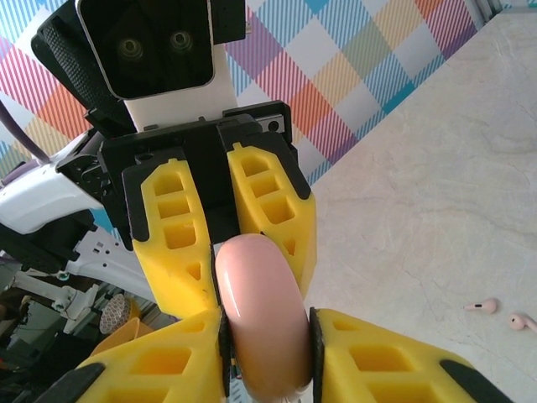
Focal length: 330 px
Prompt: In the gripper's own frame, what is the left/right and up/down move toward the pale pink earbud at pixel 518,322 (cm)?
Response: right: 25.7, down: 18.4

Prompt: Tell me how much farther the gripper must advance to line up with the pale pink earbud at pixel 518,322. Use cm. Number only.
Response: 17.8

